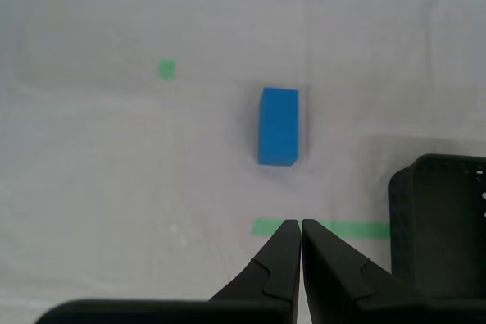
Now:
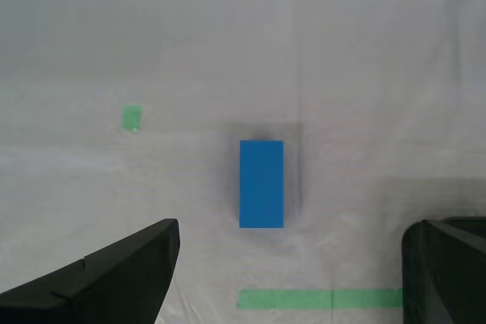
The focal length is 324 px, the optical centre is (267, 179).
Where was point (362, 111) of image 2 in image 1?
[357, 79]
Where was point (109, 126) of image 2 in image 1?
[142, 74]
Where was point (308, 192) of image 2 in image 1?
[313, 141]
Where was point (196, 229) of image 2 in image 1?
[217, 165]
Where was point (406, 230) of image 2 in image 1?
[392, 176]
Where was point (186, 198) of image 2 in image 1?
[209, 138]
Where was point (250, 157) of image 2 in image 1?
[270, 102]
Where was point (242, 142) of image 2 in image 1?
[264, 89]
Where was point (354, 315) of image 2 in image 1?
[351, 244]
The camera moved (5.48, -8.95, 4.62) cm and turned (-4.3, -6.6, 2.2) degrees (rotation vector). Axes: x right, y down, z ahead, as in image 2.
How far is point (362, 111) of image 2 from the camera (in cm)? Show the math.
In image 1: (357, 79)
Lens distortion: small
Without the rotation = (357, 79) rotated by (4.3, 6.6, -2.2) degrees = (397, 43)
Disparity in y = 43 − 111 = -68 px
Pixels from centre = 43 − 179 = -136 px
Depth = (focal length × move down − pixels from centre × move ahead) / disparity = (324 × (-8.95) − (-136) × 4.62) / (-68) = (-2899.8 − (-628.32)) / (-68) = -2271.48 / (-68) = 33.4 cm
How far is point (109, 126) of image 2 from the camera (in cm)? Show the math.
In image 1: (142, 74)
Lens distortion: small
Without the rotation = (142, 74) rotated by (4.3, 6.6, -2.2) degrees = (176, 55)
Disparity in y = 55 − 126 = -71 px
Pixels from centre = 55 − 179 = -124 px
Depth = (focal length × move down − pixels from centre × move ahead) / disparity = (324 × (-8.95) − (-124) × 4.62) / (-71) = (-2899.8 − (-572.88)) / (-71) = -2326.92 / (-71) = 32.8 cm
